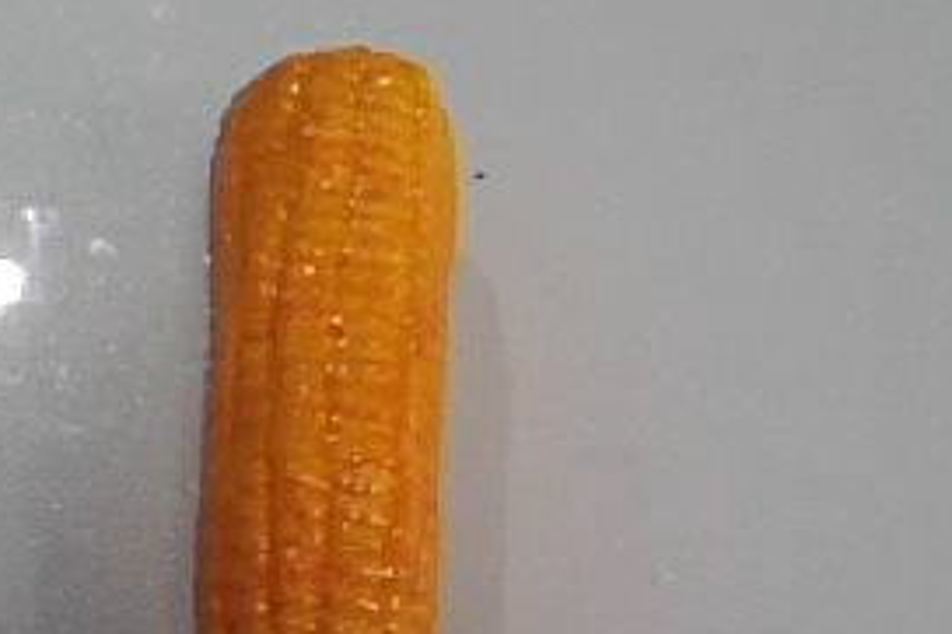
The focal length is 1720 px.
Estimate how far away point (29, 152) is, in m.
0.348
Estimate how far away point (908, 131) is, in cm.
33.9
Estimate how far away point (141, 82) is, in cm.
35.5
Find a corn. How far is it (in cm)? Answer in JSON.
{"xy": [334, 425], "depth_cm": 27.1}
